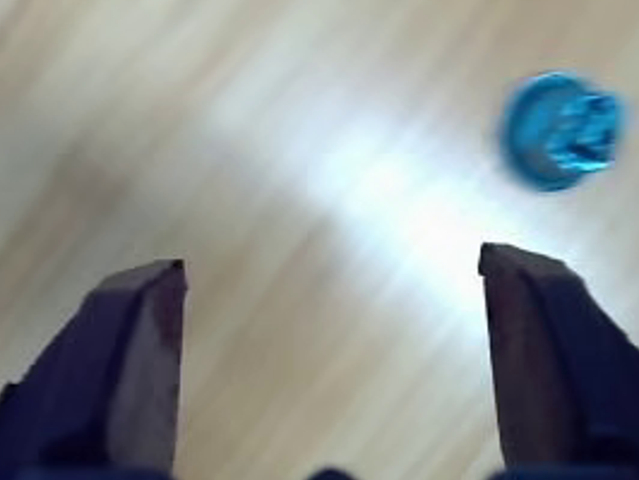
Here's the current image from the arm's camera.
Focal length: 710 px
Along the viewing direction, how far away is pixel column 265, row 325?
Around 220 millimeters.

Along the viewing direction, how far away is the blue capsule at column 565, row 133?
Around 200 millimeters.

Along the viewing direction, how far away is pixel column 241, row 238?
Around 217 millimeters.

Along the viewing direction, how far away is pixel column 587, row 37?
Around 221 millimeters.

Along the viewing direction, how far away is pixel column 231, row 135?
Around 214 millimeters.

